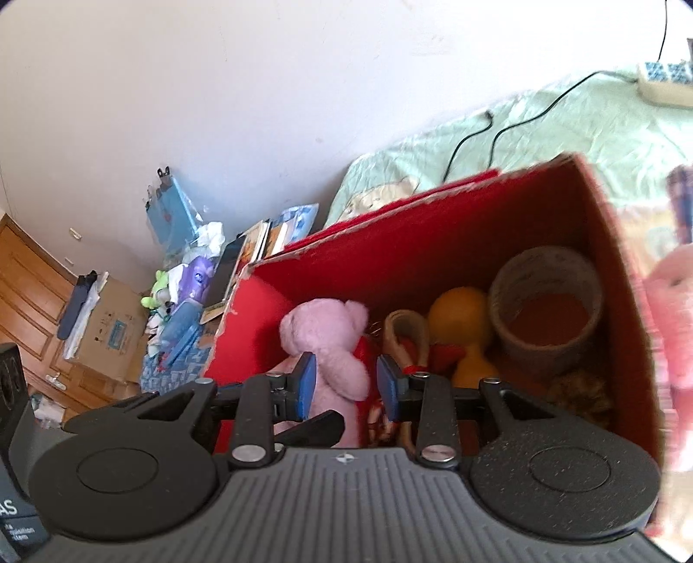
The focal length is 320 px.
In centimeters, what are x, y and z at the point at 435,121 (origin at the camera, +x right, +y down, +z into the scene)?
(15.8, -28.9, 51.8)

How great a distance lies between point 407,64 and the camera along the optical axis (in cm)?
44.3

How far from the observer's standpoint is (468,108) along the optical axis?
0.480m

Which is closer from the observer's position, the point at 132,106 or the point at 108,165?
the point at 132,106

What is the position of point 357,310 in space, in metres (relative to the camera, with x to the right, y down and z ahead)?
(0.008, 0.024, 0.266)

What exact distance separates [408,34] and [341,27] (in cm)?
11.0

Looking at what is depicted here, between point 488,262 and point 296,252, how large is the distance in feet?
0.500

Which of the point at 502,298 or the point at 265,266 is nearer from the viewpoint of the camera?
the point at 502,298

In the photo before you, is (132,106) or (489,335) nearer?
(489,335)

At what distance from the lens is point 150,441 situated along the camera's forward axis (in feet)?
0.173

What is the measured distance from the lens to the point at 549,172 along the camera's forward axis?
0.501 feet

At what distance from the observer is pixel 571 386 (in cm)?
16.1

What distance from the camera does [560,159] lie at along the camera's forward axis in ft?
0.482

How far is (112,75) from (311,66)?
0.521m

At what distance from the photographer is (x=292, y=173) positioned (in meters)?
0.696

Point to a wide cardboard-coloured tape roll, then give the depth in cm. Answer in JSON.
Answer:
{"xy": [548, 299], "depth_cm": 21.6}

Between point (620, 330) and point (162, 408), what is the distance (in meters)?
0.199

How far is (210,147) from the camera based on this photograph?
2.196 feet
